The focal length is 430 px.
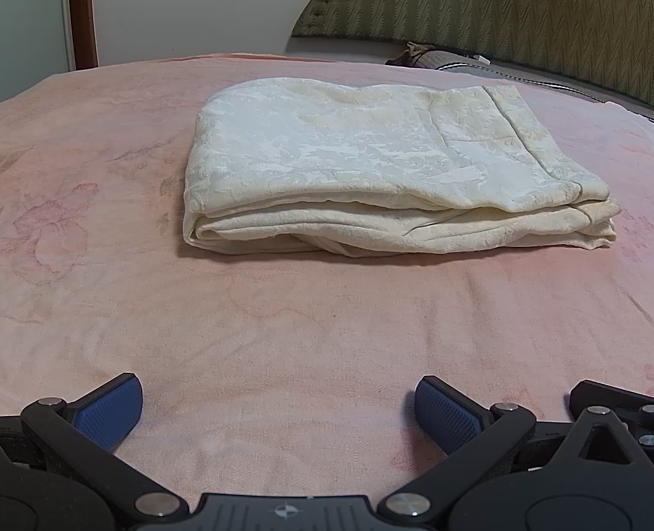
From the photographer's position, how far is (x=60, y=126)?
1.133ft

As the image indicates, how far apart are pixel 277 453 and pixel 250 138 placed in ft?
0.587

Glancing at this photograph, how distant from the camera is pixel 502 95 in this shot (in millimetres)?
349

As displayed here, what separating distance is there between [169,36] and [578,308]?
1.493 metres

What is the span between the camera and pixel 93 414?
9.7cm

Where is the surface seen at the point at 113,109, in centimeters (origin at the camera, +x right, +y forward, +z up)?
(-21.9, 38.6, 16.7)

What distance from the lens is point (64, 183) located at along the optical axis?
25.5cm

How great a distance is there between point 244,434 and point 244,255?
3.94 inches

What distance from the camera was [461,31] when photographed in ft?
4.170

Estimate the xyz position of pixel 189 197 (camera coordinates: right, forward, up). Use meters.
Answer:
(-0.065, 0.196, 0.033)

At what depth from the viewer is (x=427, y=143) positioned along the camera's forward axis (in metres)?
0.297

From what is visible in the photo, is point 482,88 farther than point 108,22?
No

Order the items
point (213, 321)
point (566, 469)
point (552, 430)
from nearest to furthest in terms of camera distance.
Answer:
1. point (566, 469)
2. point (552, 430)
3. point (213, 321)

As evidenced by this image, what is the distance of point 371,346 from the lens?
6.61 inches

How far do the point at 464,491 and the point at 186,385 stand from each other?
110mm

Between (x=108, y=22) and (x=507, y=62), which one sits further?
(x=507, y=62)

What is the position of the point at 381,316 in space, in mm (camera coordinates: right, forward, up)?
(23, 181, -22)

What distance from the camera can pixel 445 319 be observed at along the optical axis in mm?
184

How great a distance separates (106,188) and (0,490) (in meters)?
0.240

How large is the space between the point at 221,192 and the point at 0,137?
32.3 cm

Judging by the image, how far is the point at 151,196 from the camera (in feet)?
0.810

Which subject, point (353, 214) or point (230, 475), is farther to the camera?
point (353, 214)

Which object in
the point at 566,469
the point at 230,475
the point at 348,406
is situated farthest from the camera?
the point at 348,406
